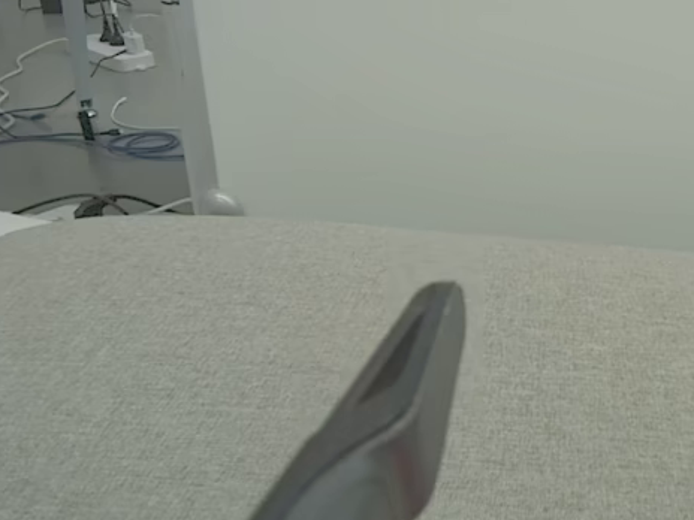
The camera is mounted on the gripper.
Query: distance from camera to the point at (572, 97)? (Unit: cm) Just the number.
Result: 62.4
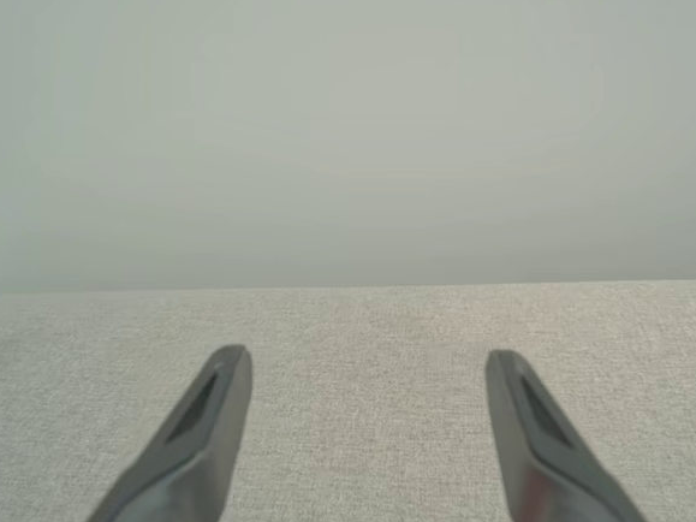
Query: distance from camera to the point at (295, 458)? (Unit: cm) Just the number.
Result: 31.8
